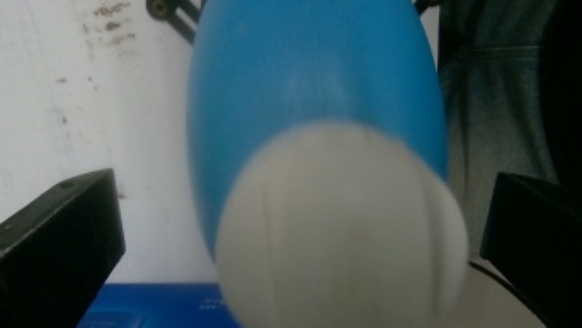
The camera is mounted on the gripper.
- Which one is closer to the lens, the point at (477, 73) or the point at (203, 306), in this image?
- the point at (203, 306)
